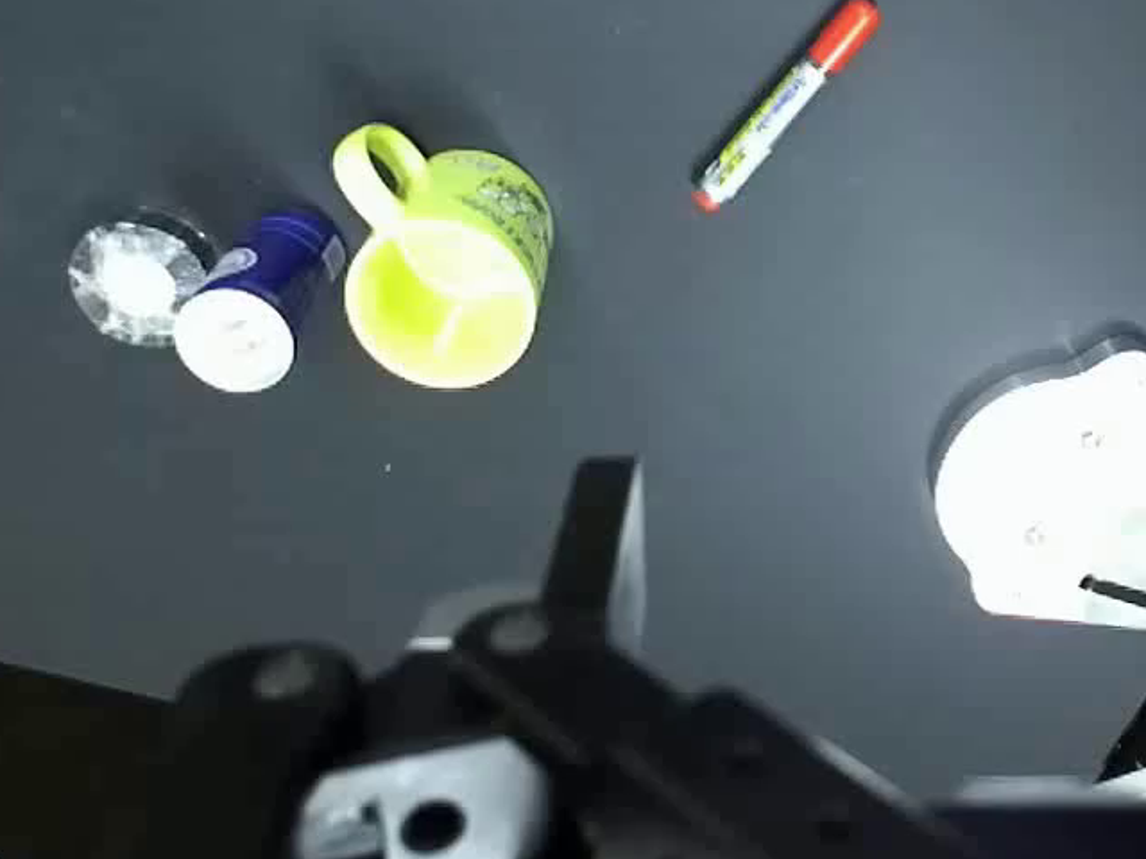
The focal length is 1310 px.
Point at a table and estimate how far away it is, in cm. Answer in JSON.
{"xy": [1123, 97], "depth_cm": 67.1}
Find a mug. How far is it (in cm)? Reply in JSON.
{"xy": [452, 256], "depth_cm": 65.4}
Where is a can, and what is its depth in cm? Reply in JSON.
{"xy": [271, 283], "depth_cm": 60.5}
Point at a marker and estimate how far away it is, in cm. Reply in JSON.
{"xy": [778, 111], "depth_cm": 65.2}
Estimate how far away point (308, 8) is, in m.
0.634
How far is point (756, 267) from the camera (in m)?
0.709
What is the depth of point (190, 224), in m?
0.684
